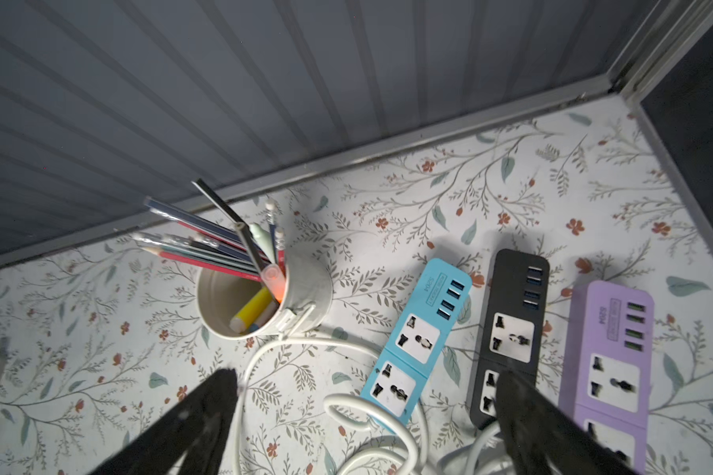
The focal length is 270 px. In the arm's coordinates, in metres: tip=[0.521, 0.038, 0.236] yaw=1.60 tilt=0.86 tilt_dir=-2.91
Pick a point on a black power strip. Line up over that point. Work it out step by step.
Black power strip: at (511, 329)
Spot straight below the gripper: (411, 360)
Gap right in the picture ≈ 0.095 m
Gap up in the picture ≈ 0.026 m
Picture right, in the arm's axes = (cos(yaw), sin(yaw)) = (cos(1.60), sin(1.60)) = (-0.029, 1.000)
Picture up, in the arm's axes = (-sin(yaw), cos(yaw)) = (-1.000, -0.029)
Move = gap right * picture right + gap up * picture up = 0.095 * (-0.029, 1.000) + 0.026 * (-1.000, -0.029) = (-0.029, 0.094) m
New position = tip + move = (0.521, 0.038) + (-0.029, 0.094) = (0.492, 0.132) m
Length of the move = sqrt((-0.029)^2 + 0.094^2) = 0.098 m
Lined up already (within 0.02 m)? 0.098 >= 0.02, so no
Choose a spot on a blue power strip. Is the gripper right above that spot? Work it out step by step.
Blue power strip: at (415, 345)
Spot straight below the gripper: (411, 360)
Gap right in the picture ≈ 0.005 m
Gap up in the picture ≈ 0.013 m
Picture right, in the arm's axes = (cos(yaw), sin(yaw)) = (cos(1.60), sin(1.60)) = (-0.029, 1.000)
Picture up, in the arm's axes = (-sin(yaw), cos(yaw)) = (-1.000, -0.029)
Move = gap right * picture right + gap up * picture up = 0.005 * (-0.029, 1.000) + 0.013 * (-1.000, -0.029) = (-0.013, 0.005) m
New position = tip + move = (0.521, 0.038) + (-0.013, 0.005) = (0.508, 0.043) m
Length of the move = sqrt((-0.013)^2 + 0.005^2) = 0.014 m
Lined up (within 0.02 m)? 0.014 < 0.02, so yes
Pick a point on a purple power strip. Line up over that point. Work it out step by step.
Purple power strip: at (612, 358)
Spot straight below the gripper: (411, 360)
Gap right in the picture ≈ 0.169 m
Gap up in the picture ≈ 0.005 m
Picture right, in the arm's axes = (cos(yaw), sin(yaw)) = (cos(1.60), sin(1.60)) = (-0.029, 1.000)
Picture up, in the arm's axes = (-sin(yaw), cos(yaw)) = (-1.000, -0.029)
Move = gap right * picture right + gap up * picture up = 0.169 * (-0.029, 1.000) + 0.005 * (-1.000, -0.029) = (-0.010, 0.169) m
New position = tip + move = (0.521, 0.038) + (-0.010, 0.169) = (0.511, 0.207) m
Length of the move = sqrt((-0.010)^2 + 0.169^2) = 0.169 m
Lined up already (within 0.02 m)? 0.169 >= 0.02, so no
